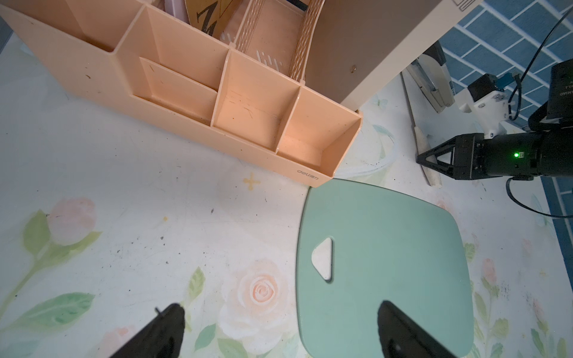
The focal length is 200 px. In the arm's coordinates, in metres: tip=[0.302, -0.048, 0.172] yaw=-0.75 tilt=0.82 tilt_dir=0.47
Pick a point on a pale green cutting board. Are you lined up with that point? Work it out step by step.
Pale green cutting board: pixel (398, 257)
Going straight down, the gripper lands at: (233, 269)
Error right in the image ≈ 0.269 m
Error up in the image ≈ 0.010 m
Image right, in the arm's axes = (cos(yaw), sin(yaw)) = (cos(-0.75), sin(-0.75)) = (0.732, -0.682)
Image up, in the arm's axes = (-sin(yaw), cos(yaw)) = (0.682, 0.732)
Move = error right × image right + error up × image up = 0.269 × (0.732, -0.682) + 0.010 × (0.682, 0.732) = (0.204, -0.176) m
New position = tip + move = (0.302, -0.048) + (0.204, -0.176) = (0.506, -0.224) m
Distance to move = √(0.204² + (-0.176)²) = 0.269 m
Lined up (within 0.02 m)? 0.269 ≥ 0.02, so no
